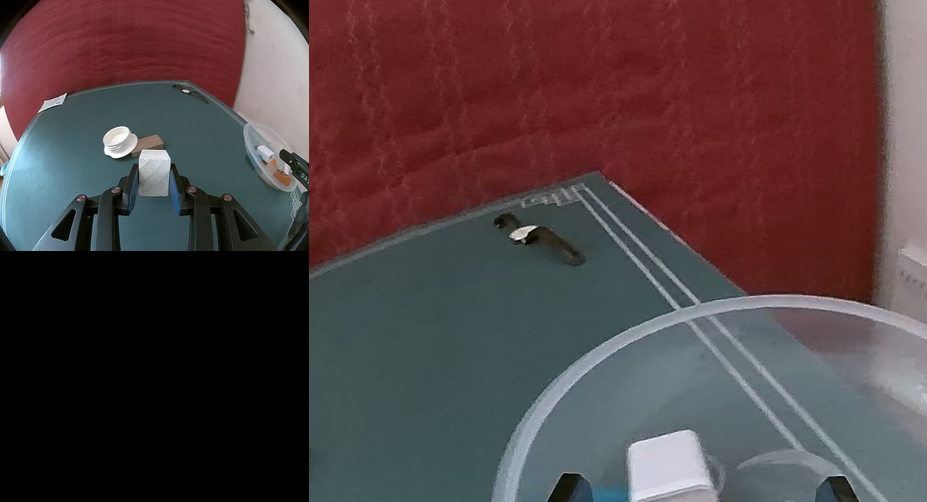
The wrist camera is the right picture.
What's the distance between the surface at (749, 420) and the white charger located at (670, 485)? Somewhere around 7.9 cm.
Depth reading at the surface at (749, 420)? Somewhere near 21.6 cm.
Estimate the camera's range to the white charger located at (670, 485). Its depth is about 15.2 cm.
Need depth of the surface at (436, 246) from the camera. I'd estimate 52.4 cm.
